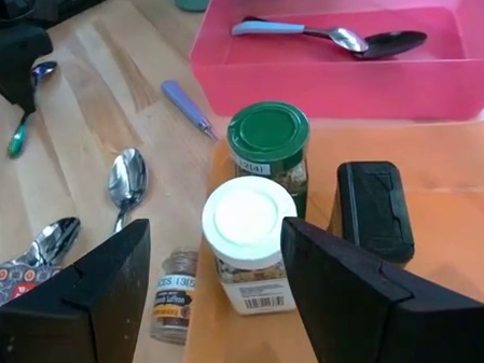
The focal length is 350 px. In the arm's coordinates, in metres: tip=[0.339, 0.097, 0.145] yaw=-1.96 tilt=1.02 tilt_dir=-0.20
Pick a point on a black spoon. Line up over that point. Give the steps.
Black spoon: pixel (391, 43)
Spot straight below the gripper: (276, 339)
Offset right in the picture: about 0.146 m
Offset up in the picture: about 0.256 m
Picture right, in the arm's axes = (cos(yaw), sin(yaw)) = (cos(-1.96), sin(-1.96)) = (-0.379, -0.925)
Picture up, in the arm's axes = (-sin(yaw), cos(yaw)) = (0.925, -0.379)
Move = offset right * picture right + offset up * picture up = 0.146 * (-0.379, -0.925) + 0.256 * (0.925, -0.379) = (0.181, -0.232) m
Target = tip + move = (0.339, 0.097) + (0.181, -0.232) = (0.520, -0.135) m
Distance to move = sqrt(0.181^2 + (-0.232)^2) = 0.294 m
Already lined up (within 0.02 m)? 0.294 >= 0.02, so no
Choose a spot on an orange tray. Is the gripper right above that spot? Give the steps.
Orange tray: pixel (466, 164)
Spot straight below the gripper: (276, 339)
Offset right in the picture: about 0.144 m
Offset up in the picture: about 0.101 m
Picture right, in the arm's axes = (cos(yaw), sin(yaw)) = (cos(-1.96), sin(-1.96)) = (-0.379, -0.925)
Picture up, in the arm's axes = (-sin(yaw), cos(yaw)) = (0.925, -0.379)
Move = offset right * picture right + offset up * picture up = 0.144 * (-0.379, -0.925) + 0.101 * (0.925, -0.379) = (0.039, -0.171) m
Target = tip + move = (0.339, 0.097) + (0.039, -0.171) = (0.378, -0.074) m
Distance to move = sqrt(0.039^2 + (-0.171)^2) = 0.175 m
Lined up (within 0.02 m)? 0.175 >= 0.02, so no
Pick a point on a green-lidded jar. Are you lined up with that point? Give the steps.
Green-lidded jar: pixel (270, 125)
Spot straight below the gripper: (276, 339)
Offset right in the picture: about 0.018 m
Offset up in the picture: about 0.087 m
Picture right, in the arm's axes = (cos(yaw), sin(yaw)) = (cos(-1.96), sin(-1.96)) = (-0.379, -0.925)
Picture up, in the arm's axes = (-sin(yaw), cos(yaw)) = (0.925, -0.379)
Move = offset right * picture right + offset up * picture up = 0.018 * (-0.379, -0.925) + 0.087 * (0.925, -0.379) = (0.074, -0.050) m
Target = tip + move = (0.339, 0.097) + (0.074, -0.050) = (0.413, 0.047) m
Distance to move = sqrt(0.074^2 + (-0.050)^2) = 0.089 m
Lined up (within 0.02 m)? 0.089 >= 0.02, so no
